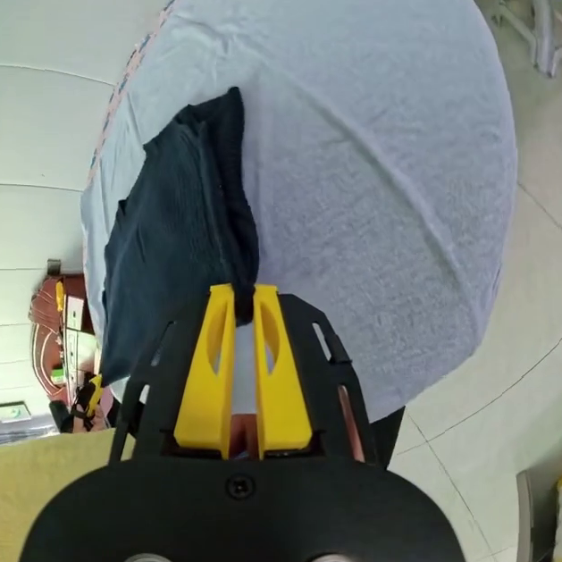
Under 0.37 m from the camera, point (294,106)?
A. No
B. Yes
B. Yes
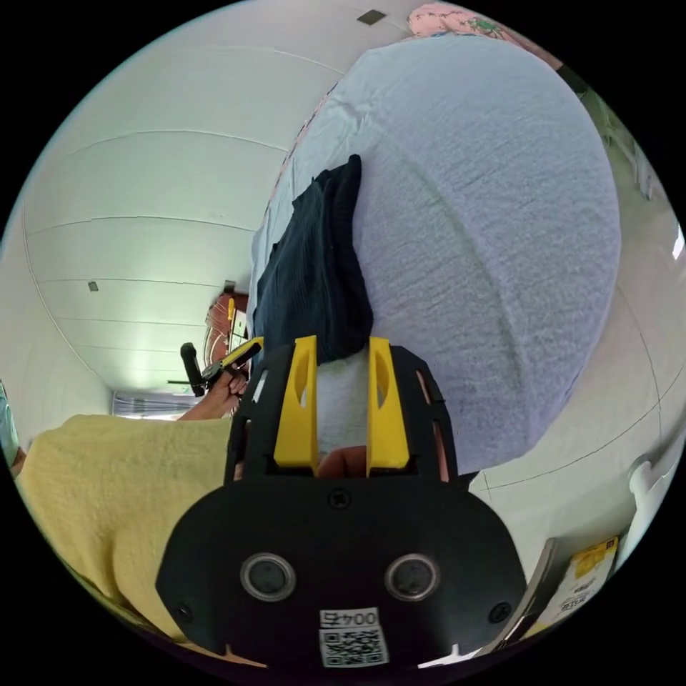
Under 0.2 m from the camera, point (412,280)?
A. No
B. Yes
B. Yes
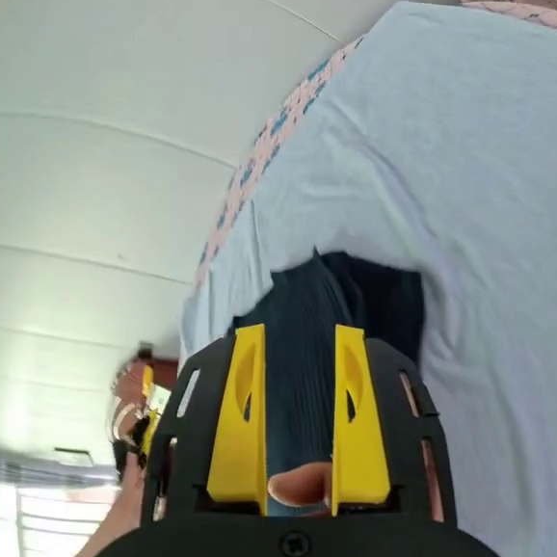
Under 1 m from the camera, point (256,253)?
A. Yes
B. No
A. Yes
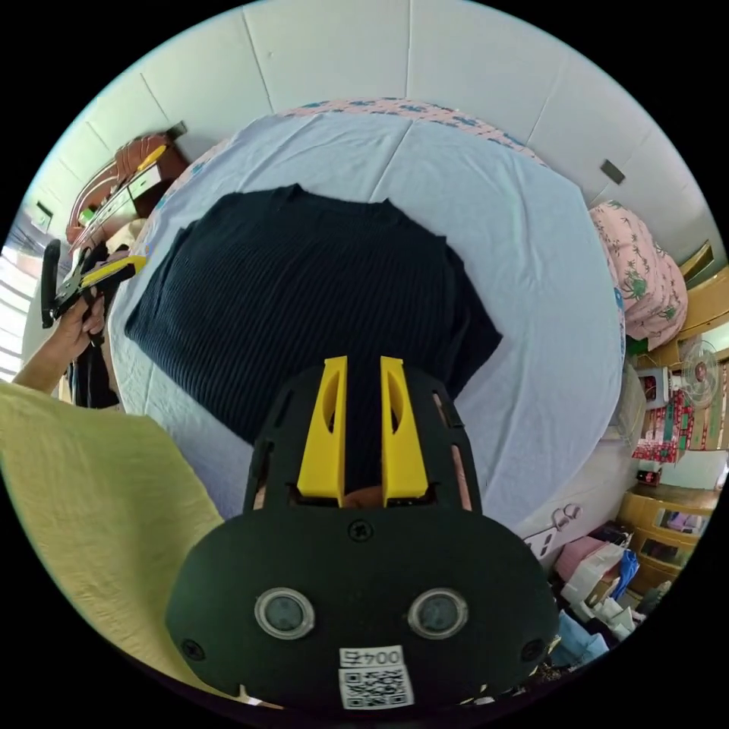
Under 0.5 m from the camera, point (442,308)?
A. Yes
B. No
A. Yes
